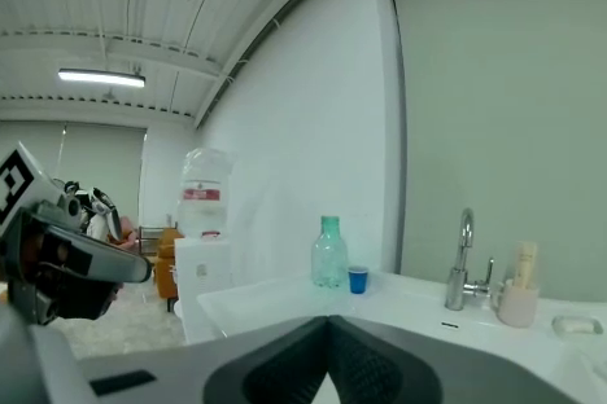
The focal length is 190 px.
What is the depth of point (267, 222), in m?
1.221
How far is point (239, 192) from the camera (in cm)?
162.5
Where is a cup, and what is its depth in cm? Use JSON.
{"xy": [357, 279], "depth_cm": 58.5}
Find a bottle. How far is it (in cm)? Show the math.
Location: (327, 253)
Edge pixels: (311, 251), (346, 251)
Span in the image = 346 - 311 = 35 px
True span ≈ 11.8 cm
Depth = focal length · true span / span in the image = 190 · 11.8 / 35 = 64.1 cm
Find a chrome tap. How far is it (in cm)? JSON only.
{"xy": [455, 288], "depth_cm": 42.6}
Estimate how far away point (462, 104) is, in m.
0.561
